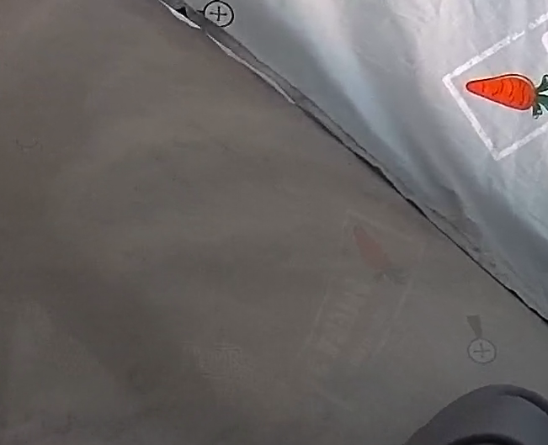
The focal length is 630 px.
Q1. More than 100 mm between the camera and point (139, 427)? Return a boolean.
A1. True

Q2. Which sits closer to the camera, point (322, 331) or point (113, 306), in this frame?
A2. point (113, 306)

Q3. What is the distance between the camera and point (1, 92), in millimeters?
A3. 375

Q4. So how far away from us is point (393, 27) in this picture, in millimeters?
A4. 494

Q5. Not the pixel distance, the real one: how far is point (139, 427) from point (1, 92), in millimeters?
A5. 240

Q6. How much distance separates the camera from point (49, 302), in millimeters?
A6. 285

